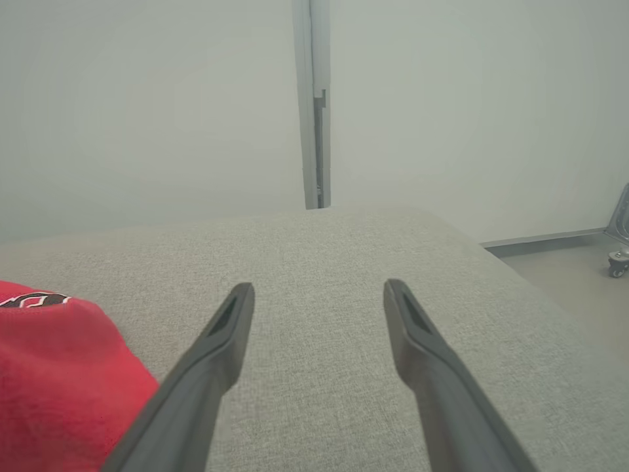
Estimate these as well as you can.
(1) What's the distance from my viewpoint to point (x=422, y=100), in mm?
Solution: I'd say 767 millimetres.
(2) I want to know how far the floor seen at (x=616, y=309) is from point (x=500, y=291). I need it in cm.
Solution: roughly 80.1 centimetres
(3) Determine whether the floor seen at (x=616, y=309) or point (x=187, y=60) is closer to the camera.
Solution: It looks like point (x=187, y=60) is nearer.
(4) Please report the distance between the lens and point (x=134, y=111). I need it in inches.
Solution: I'd say 26.3 inches.
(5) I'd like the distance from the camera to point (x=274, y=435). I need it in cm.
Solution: 18.7 centimetres from the camera.
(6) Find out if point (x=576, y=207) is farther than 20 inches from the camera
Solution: Yep
